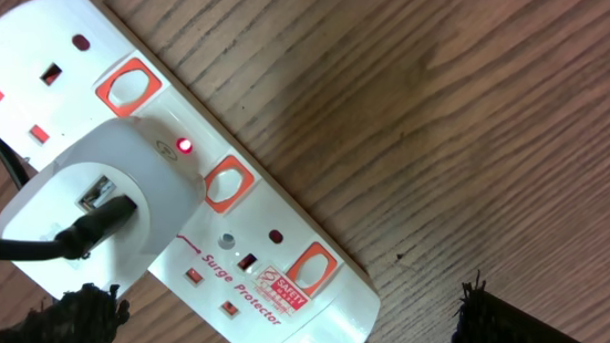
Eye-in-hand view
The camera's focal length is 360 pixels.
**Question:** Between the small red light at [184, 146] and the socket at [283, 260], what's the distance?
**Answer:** 0.065 meters

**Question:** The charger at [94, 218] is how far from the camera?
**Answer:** 0.097 meters

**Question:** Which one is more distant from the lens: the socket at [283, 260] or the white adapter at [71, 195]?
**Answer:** the socket

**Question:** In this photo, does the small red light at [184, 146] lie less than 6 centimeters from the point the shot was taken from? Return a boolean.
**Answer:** false

